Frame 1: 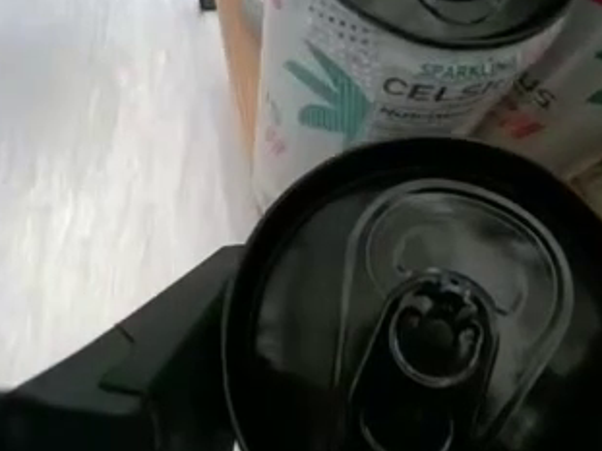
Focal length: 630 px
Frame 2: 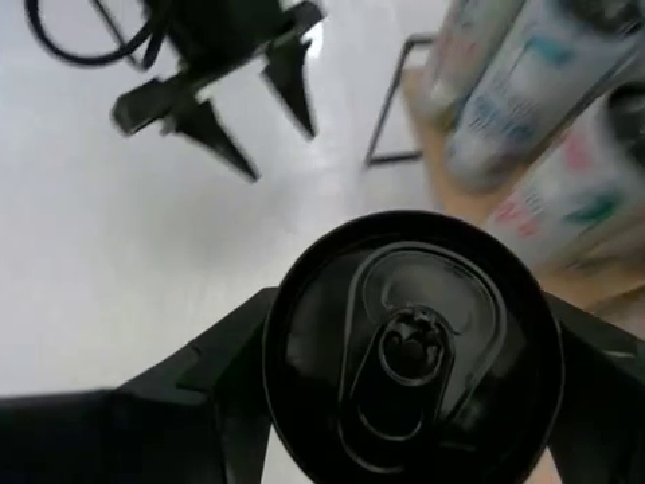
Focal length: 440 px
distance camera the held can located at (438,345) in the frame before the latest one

I'd estimate 8.2 centimeters.

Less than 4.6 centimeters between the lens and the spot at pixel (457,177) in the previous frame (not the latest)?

Nope.

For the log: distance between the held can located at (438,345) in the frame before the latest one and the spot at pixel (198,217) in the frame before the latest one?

32.4 centimeters or so.

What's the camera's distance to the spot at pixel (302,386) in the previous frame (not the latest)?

It's about 8.6 centimeters away.

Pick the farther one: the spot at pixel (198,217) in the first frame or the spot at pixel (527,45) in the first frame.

That's the spot at pixel (198,217) in the first frame.

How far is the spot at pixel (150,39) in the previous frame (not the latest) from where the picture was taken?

The camera is 42.3 centimeters from the spot at pixel (150,39) in the previous frame (not the latest).

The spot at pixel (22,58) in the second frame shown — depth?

The spot at pixel (22,58) in the second frame shown sits about 53.0 centimeters away.

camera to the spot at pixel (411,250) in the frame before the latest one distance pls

Maybe 8.7 centimeters.

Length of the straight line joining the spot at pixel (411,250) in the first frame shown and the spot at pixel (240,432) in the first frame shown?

About 3.3 centimeters apart.

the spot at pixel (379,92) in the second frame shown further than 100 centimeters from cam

Nope.

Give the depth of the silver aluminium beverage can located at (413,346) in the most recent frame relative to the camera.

I'd say 8.4 centimeters.

